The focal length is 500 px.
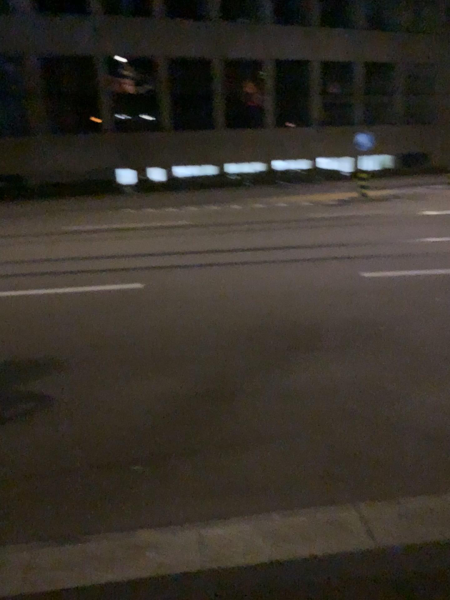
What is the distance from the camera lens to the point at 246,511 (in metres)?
2.43

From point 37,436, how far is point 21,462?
27 cm

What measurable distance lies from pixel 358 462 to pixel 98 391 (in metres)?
1.96

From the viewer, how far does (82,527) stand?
237cm

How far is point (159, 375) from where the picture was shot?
156 inches

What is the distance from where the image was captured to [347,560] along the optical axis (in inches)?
78.4

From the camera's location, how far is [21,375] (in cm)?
414

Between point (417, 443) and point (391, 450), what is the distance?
18 cm

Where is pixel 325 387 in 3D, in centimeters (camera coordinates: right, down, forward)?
(73, 67, 361)

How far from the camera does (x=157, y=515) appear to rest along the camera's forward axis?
95.8 inches

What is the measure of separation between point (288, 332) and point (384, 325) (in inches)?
34.3

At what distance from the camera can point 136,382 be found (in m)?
3.88

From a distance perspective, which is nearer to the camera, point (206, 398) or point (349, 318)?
point (206, 398)

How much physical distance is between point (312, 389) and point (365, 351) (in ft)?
2.57

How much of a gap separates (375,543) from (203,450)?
116 cm

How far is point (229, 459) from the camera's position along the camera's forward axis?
286cm

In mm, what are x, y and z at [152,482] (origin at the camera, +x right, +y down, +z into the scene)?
(-385, 1017, 2703)

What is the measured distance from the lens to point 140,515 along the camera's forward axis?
244 centimetres

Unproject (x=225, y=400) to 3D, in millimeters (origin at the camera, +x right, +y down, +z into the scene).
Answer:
(7, 751, 3523)
